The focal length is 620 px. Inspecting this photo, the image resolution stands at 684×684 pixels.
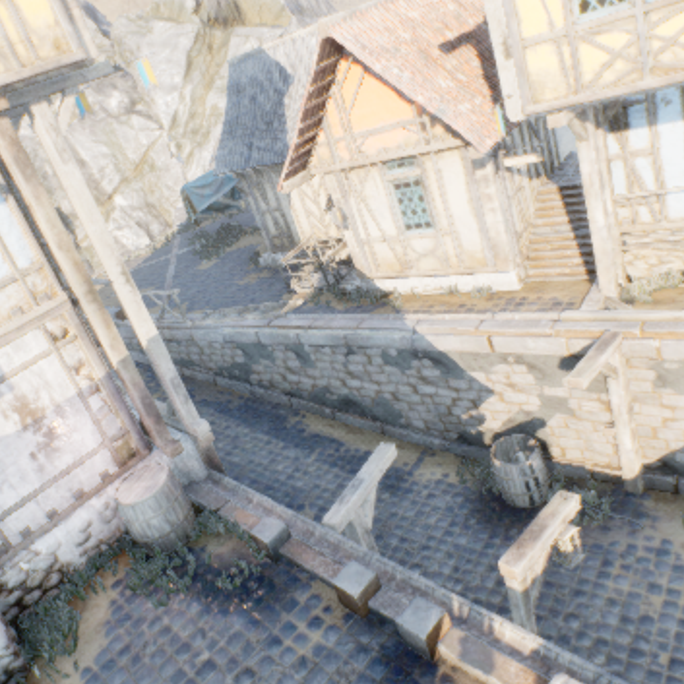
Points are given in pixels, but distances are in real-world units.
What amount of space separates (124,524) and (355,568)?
4386mm

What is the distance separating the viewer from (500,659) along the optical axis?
648 cm

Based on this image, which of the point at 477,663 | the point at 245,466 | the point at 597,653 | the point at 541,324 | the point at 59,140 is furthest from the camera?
the point at 245,466

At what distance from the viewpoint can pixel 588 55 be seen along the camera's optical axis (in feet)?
29.4

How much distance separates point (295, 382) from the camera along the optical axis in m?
16.6

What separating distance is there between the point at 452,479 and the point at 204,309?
9.33 metres

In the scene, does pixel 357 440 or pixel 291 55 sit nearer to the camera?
pixel 357 440

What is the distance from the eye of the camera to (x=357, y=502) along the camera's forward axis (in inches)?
366

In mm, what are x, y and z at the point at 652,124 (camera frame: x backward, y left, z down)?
(-10953, -5199, -3714)

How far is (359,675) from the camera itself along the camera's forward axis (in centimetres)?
692

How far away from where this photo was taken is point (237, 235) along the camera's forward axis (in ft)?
82.5

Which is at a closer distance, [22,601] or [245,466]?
[22,601]

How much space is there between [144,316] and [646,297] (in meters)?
8.84

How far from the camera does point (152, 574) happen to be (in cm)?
900

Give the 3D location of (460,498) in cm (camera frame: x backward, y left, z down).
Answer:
(-1342, -240, 326)

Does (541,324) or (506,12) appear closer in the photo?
(506,12)

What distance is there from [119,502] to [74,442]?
1.23 metres

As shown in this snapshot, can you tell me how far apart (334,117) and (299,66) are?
17.9 ft

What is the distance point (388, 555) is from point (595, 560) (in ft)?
12.2

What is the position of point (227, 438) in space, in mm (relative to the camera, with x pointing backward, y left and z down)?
(-16347, 3110, 2546)

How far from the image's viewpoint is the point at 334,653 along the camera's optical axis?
7228mm

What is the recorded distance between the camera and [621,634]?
10064 mm

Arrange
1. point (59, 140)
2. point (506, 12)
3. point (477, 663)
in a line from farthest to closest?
point (506, 12)
point (59, 140)
point (477, 663)
